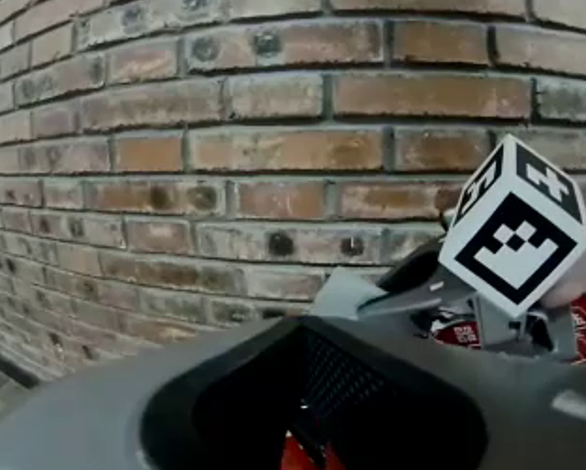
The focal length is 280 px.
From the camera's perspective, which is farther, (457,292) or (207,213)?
(207,213)

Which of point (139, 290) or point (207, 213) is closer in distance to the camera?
point (207, 213)

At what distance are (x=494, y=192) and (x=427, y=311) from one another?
10.6 cm

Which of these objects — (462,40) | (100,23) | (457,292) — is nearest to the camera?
(457,292)

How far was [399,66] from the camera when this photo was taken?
259 millimetres

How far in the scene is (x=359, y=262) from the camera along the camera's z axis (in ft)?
1.153

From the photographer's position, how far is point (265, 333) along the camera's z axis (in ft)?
0.316

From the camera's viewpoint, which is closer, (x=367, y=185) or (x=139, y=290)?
(x=367, y=185)

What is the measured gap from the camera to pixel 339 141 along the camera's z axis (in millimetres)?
300

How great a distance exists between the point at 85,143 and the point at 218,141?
22.3 centimetres

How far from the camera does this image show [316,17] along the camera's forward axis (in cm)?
25.1

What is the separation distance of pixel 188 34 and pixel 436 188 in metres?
0.349

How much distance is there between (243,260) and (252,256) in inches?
0.69

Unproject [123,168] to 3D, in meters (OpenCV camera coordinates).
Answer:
(-0.239, -0.087, 0.354)

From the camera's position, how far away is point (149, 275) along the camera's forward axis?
415 mm

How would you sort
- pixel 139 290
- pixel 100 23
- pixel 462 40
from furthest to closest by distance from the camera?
1. pixel 139 290
2. pixel 100 23
3. pixel 462 40

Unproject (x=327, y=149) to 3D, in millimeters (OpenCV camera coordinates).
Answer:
(39, -95, 305)

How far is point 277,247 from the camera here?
360 mm

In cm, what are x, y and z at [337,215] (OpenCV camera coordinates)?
(5.2, -2.3, 33.3)

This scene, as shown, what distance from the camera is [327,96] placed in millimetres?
283

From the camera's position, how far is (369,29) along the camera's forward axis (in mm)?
248

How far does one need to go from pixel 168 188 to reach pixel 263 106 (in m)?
0.169

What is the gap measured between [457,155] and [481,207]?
0.184 meters
